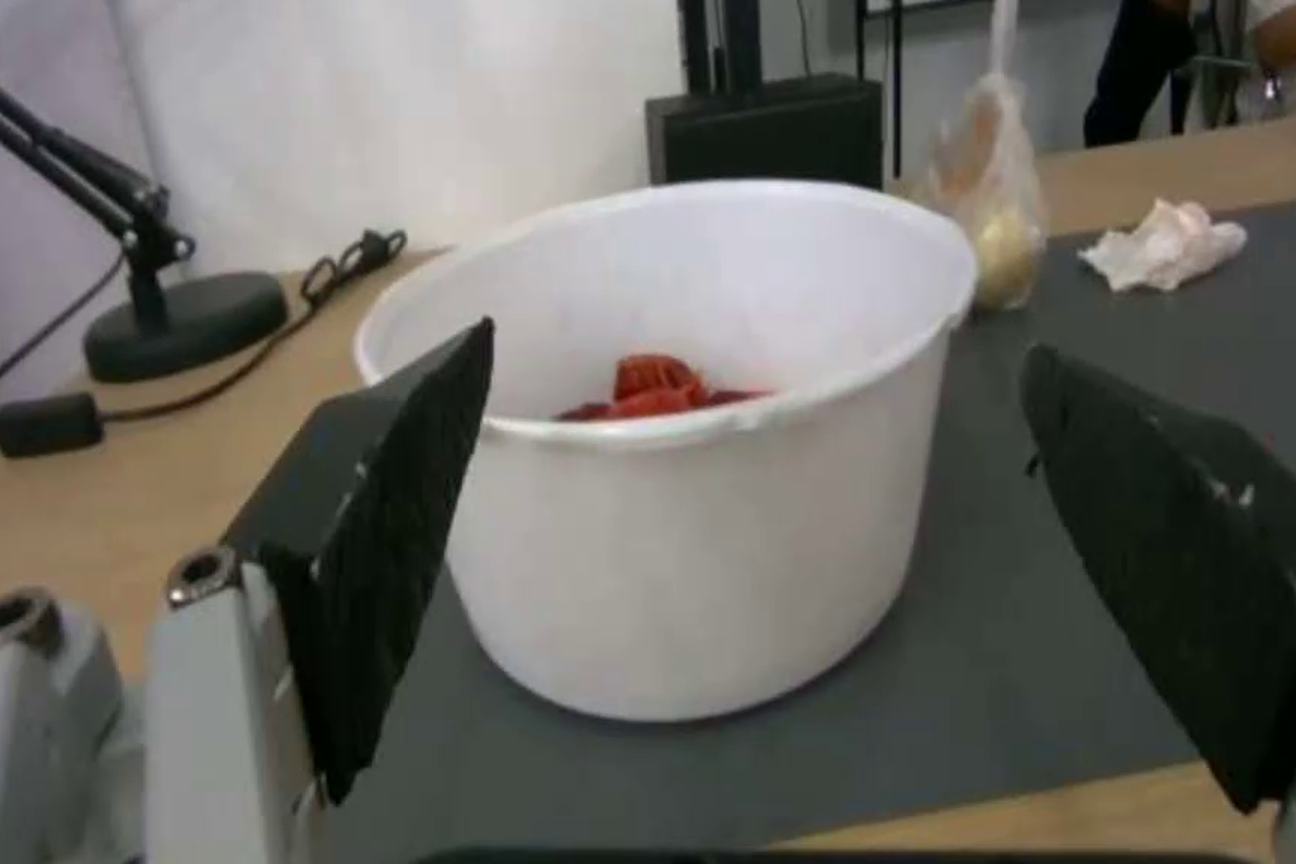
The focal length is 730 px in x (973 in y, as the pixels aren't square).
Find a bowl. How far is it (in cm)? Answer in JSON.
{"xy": [669, 568], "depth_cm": 21.6}
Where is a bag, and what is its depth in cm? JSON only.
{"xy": [985, 187], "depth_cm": 43.9}
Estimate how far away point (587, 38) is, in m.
0.751
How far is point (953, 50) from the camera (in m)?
3.117
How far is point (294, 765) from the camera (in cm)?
7.5
